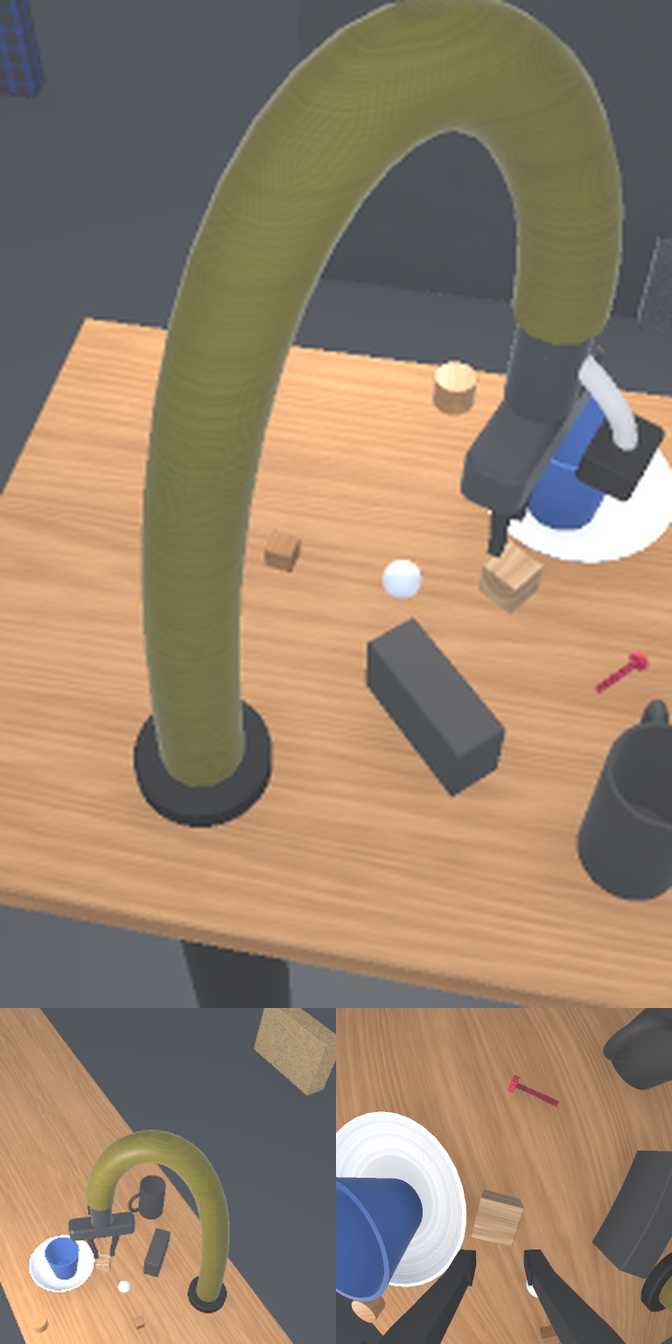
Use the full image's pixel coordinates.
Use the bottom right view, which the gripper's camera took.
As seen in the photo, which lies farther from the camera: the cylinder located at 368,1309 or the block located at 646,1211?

the cylinder

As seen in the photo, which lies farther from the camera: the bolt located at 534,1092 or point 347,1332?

point 347,1332

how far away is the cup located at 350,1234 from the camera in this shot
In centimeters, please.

about 12.4 centimeters

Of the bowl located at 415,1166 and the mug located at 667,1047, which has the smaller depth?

the mug

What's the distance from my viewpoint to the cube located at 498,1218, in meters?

about 0.140 meters

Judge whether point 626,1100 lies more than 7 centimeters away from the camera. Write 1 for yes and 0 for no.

1

